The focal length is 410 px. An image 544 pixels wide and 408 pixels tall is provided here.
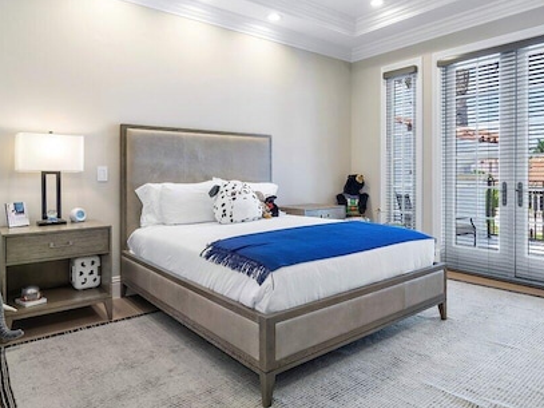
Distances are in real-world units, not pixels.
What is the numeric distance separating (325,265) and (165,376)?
1.05m

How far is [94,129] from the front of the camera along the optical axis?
365cm

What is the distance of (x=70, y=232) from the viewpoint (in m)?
3.05

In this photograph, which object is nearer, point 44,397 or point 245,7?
point 44,397

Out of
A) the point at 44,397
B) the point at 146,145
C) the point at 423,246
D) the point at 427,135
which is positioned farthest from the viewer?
the point at 427,135

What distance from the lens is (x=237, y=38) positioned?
4.44m

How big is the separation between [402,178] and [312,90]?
5.23ft

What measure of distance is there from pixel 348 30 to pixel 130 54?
99.0 inches

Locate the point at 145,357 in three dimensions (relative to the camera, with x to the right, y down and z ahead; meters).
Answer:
(-0.75, 0.91, 2.57)

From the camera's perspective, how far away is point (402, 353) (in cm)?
246

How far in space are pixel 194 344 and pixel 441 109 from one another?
3.59 m

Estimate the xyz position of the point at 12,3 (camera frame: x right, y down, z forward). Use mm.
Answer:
(-1964, -1536, 3254)

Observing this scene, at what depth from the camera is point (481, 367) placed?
2.26 m

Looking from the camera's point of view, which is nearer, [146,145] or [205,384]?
[205,384]

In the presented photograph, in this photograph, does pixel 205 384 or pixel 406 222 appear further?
pixel 406 222

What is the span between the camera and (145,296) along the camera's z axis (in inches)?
131

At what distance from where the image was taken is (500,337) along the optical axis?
8.68ft

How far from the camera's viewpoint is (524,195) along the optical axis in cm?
379

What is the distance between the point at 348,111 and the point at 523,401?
14.0 feet

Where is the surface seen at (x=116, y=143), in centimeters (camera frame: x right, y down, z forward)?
(-137, -54, 377)

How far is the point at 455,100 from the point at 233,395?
12.5 ft

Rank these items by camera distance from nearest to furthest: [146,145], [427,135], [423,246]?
[423,246] → [146,145] → [427,135]

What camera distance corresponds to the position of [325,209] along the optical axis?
4.73 meters
